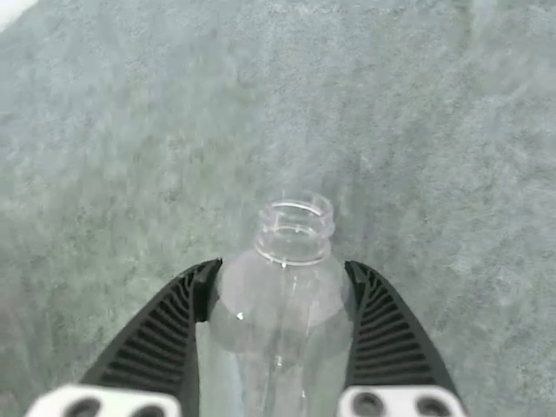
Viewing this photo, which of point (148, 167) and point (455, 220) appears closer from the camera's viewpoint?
point (455, 220)

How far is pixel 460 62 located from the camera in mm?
234

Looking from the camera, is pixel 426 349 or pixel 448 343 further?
pixel 448 343

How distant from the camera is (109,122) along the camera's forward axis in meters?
0.276

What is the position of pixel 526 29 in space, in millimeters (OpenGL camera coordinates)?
(143, 107, -233)

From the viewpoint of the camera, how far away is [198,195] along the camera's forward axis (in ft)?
0.797

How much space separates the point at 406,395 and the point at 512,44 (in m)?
0.232

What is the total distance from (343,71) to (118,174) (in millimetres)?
162

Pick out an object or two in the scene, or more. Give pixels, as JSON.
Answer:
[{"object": "clear bottle", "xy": [291, 278]}]

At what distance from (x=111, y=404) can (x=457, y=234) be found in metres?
0.178

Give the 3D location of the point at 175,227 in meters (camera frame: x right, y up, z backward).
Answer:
(-0.068, -0.011, -0.240)

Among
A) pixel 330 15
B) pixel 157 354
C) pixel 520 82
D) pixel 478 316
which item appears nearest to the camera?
pixel 157 354

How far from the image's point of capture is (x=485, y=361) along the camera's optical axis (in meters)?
0.182

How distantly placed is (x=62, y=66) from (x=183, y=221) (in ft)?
0.573

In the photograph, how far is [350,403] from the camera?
0.246ft

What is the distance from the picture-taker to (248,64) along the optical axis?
266 mm

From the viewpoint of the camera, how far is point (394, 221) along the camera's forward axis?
211mm

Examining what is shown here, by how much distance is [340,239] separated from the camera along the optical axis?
21.4cm
